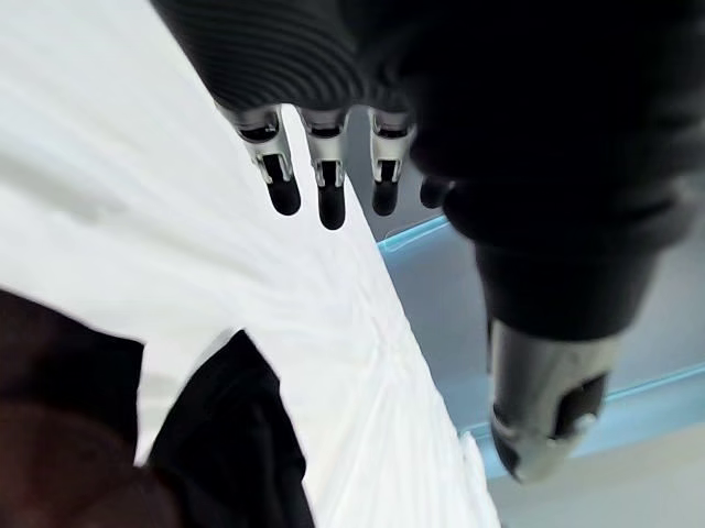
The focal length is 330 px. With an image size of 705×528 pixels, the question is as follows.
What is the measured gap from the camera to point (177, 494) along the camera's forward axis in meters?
0.115

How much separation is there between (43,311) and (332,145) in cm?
12.2

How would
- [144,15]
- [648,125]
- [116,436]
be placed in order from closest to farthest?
[648,125] < [116,436] < [144,15]

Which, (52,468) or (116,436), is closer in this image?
(52,468)

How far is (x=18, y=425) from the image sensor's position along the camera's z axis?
0.271 feet

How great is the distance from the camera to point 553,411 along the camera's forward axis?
8.8 cm

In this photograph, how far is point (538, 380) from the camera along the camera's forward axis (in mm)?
82

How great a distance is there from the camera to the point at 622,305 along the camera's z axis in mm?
66

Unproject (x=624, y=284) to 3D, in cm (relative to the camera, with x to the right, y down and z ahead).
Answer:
(4.8, 0.2, 6.2)

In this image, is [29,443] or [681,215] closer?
[681,215]

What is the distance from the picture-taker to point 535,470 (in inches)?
4.31

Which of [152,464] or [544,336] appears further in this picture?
[152,464]

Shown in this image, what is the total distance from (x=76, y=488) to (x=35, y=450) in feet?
0.049

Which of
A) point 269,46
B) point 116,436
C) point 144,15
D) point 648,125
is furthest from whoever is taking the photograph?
point 144,15

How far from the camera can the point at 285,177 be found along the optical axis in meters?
0.164

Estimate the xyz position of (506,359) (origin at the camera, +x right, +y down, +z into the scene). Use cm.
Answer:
(3.6, 2.2, 8.4)

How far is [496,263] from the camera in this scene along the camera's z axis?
0.067 metres

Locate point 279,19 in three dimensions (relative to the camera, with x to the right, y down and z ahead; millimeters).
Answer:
(-16, -49, 64)

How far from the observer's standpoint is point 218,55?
0.242 ft

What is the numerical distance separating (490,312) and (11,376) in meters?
0.125

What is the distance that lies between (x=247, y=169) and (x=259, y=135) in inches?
9.69

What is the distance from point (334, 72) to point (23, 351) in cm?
11.2

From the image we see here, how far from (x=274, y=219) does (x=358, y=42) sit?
0.344 m
